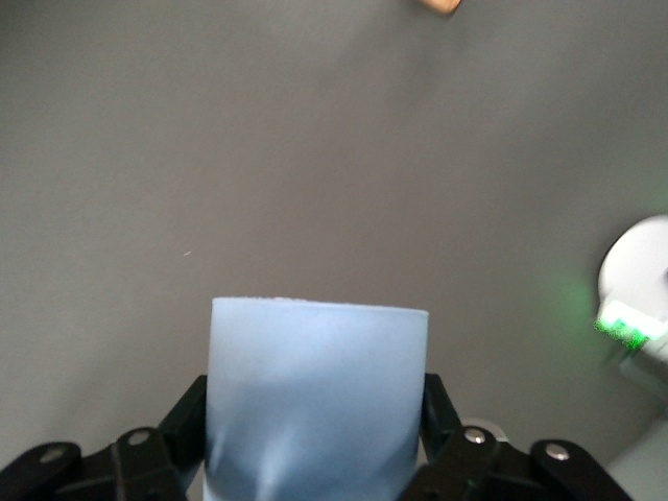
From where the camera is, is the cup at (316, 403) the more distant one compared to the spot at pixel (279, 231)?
no
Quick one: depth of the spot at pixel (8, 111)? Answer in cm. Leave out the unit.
46.9
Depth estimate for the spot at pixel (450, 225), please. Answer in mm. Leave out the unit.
527
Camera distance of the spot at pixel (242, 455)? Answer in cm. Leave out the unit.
11.4
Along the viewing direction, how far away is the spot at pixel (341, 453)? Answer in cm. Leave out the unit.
11.1
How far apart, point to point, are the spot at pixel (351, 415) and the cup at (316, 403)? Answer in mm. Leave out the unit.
11
